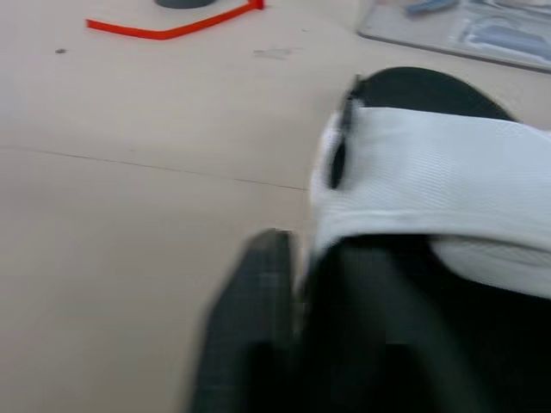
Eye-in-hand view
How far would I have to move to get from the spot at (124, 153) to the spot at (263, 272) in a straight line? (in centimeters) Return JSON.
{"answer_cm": 13.0}

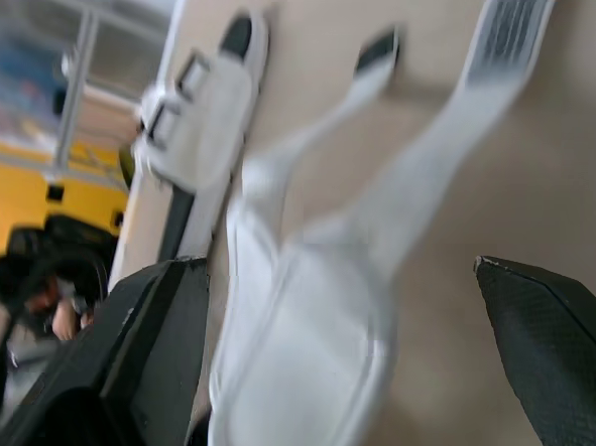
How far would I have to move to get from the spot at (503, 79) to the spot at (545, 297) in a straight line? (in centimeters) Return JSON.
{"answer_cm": 7.2}

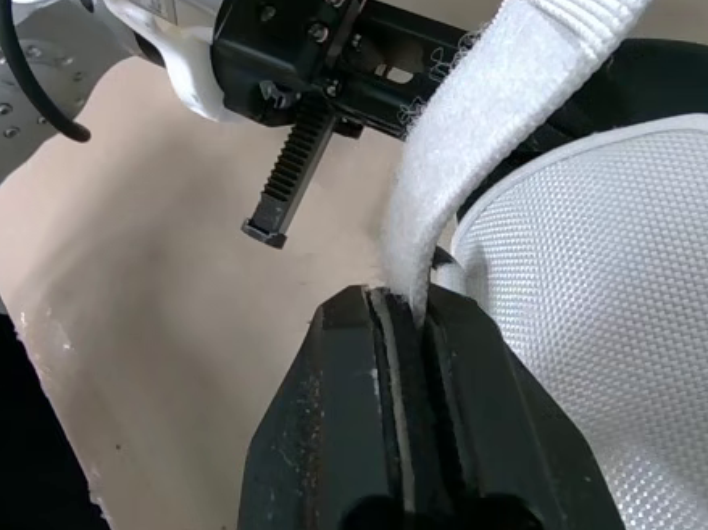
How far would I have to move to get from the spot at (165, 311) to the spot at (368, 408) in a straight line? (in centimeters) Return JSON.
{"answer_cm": 22.2}

